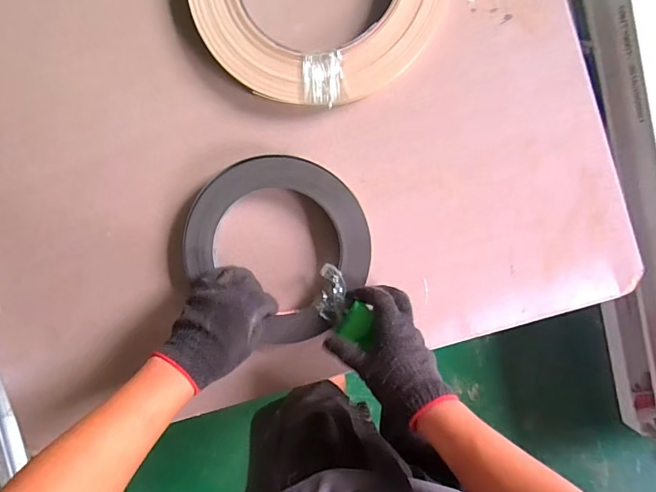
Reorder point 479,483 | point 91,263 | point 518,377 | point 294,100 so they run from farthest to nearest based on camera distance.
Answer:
point 518,377, point 91,263, point 294,100, point 479,483

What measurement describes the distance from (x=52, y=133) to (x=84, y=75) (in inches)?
3.73

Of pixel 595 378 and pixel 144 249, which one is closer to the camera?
pixel 144 249

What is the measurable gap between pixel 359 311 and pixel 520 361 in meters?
0.995

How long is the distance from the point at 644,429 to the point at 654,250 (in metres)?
0.569

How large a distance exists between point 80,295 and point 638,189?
121.4 centimetres

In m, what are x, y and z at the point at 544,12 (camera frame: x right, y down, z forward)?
(0.255, -0.277, 0.537)

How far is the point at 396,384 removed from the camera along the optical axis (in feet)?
1.494

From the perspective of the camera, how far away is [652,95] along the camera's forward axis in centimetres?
98.5

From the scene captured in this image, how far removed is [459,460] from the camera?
40.4 cm

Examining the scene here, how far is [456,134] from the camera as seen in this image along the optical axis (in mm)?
550

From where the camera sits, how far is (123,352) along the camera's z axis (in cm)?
58.5

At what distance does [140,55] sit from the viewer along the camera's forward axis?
55.9 cm

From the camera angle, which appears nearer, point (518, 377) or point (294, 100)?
point (294, 100)

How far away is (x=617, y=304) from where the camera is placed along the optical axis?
127.3cm

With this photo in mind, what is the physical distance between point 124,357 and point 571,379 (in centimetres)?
129.3

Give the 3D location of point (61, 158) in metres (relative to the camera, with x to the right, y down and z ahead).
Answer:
(-0.385, -0.126, 0.579)

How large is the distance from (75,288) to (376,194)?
17.72 inches

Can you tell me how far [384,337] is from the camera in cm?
48.2

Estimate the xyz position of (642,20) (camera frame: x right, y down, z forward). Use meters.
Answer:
(0.654, -0.473, 0.967)

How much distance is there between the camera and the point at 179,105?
55.5cm

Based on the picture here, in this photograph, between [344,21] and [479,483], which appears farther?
[344,21]

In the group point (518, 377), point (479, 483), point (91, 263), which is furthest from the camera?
point (518, 377)
